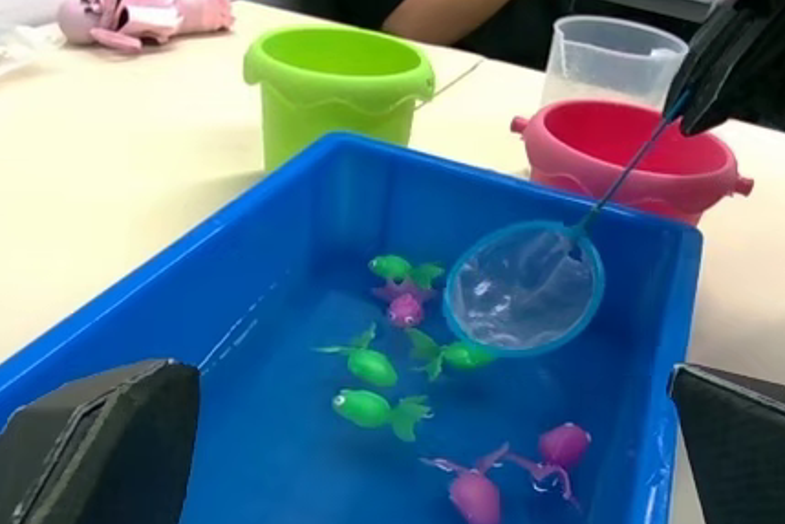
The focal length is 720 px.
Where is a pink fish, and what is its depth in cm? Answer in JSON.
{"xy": [407, 314], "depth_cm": 35.1}
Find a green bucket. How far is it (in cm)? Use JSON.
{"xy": [350, 90], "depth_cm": 42.7}
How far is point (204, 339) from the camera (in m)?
0.31
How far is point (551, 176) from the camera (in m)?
0.38
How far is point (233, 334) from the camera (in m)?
0.33
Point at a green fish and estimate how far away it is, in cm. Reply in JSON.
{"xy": [357, 405], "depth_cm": 28.6}
